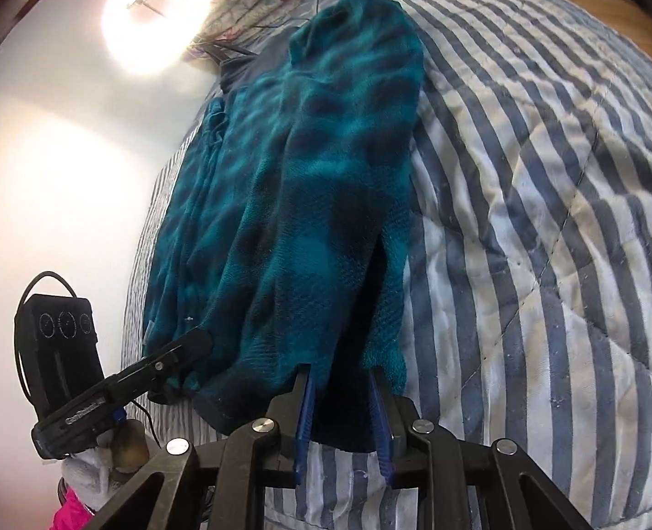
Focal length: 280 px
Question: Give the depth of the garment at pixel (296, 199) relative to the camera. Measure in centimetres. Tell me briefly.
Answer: Roughly 14.6 centimetres.

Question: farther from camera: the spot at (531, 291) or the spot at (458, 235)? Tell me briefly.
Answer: The spot at (458, 235) is the farther one.

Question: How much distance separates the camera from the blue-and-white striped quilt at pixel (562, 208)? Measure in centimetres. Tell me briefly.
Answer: It's about 9.7 centimetres away.

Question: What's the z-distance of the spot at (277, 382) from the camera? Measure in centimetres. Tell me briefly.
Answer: Close to 12.5 centimetres.

